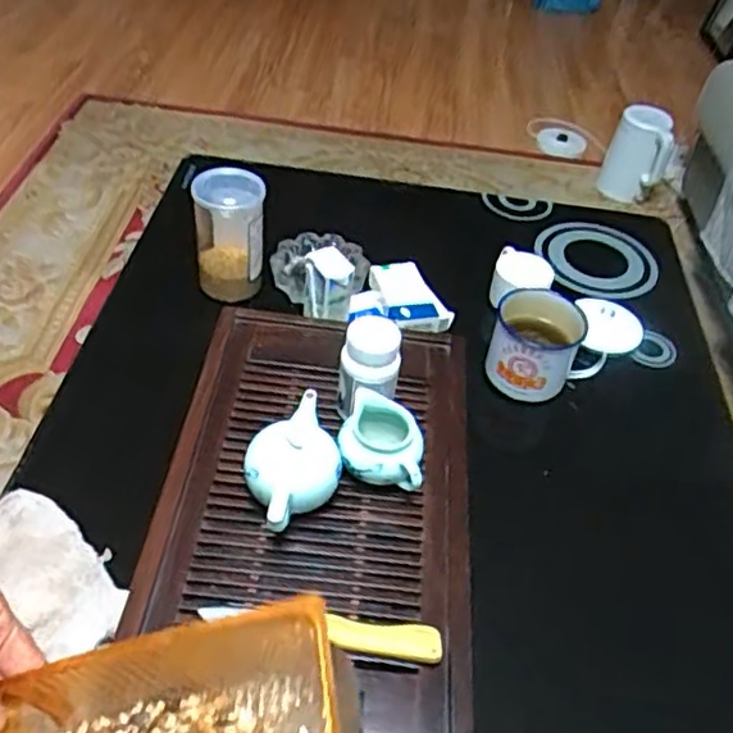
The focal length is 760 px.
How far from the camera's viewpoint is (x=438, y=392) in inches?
32.97

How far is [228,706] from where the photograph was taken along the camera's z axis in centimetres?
42.1

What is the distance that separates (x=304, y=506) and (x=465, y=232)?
622 mm

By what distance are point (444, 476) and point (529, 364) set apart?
17.3 cm

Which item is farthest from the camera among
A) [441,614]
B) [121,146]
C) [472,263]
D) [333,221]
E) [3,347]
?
[121,146]

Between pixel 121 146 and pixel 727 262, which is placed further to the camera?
pixel 121 146

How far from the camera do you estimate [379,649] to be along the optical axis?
0.619 metres

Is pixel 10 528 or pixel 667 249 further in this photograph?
pixel 667 249

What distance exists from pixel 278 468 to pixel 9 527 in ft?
0.849

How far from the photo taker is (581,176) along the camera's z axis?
213.4cm

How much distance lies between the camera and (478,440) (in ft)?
3.202

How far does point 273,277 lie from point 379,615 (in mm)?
502

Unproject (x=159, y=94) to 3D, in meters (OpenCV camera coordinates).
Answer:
(-0.607, -0.799, 2.238)

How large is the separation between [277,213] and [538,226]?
43.1 cm

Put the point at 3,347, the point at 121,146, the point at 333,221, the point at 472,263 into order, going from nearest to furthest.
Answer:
the point at 472,263, the point at 333,221, the point at 3,347, the point at 121,146

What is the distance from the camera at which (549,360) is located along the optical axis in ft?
2.789

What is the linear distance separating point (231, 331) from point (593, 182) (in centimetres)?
159.2

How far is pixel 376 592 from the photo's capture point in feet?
2.215

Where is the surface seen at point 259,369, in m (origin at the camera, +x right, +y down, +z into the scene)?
(-0.119, 0.004, 0.848)

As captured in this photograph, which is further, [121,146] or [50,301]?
[121,146]

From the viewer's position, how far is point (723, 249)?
5.361 ft

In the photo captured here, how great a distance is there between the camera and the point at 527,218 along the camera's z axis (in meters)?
1.220

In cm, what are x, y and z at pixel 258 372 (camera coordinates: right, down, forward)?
(-12.0, 0.6, 84.5)
